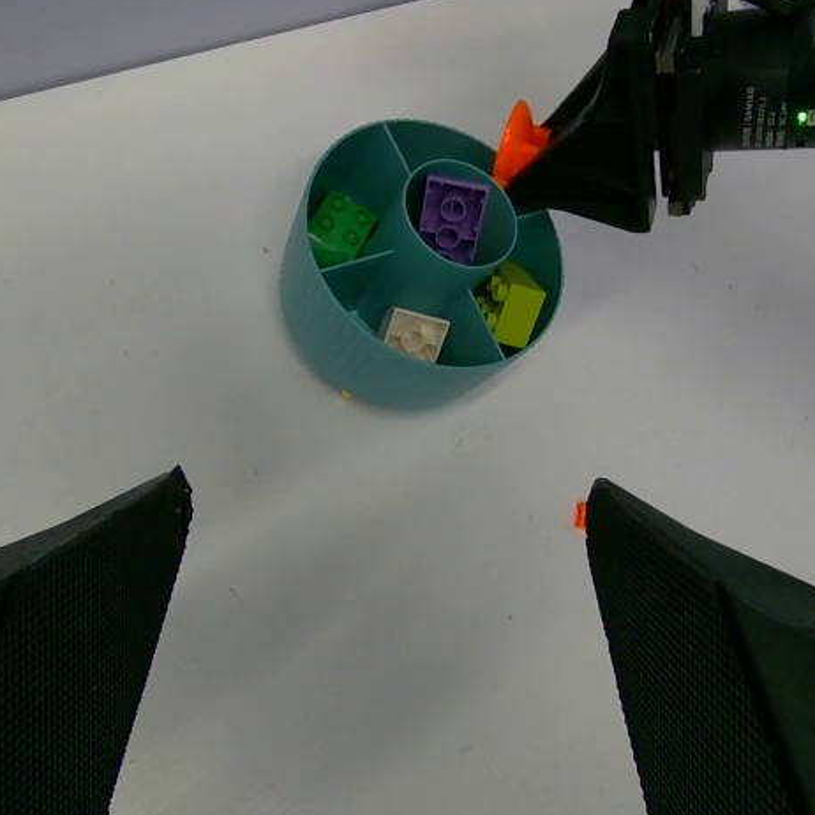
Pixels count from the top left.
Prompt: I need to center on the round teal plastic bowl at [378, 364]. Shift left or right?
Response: Left.

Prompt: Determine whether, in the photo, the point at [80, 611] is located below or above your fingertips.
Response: Below.

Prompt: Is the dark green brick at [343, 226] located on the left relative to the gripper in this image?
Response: Yes.

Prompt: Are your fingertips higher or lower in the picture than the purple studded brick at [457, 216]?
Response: Lower.

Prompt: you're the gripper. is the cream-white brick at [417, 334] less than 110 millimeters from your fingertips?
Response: No.

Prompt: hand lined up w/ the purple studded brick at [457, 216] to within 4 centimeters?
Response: No.

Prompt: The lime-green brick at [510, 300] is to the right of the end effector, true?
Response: Yes.

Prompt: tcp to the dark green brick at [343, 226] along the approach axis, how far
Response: 9.7 inches.

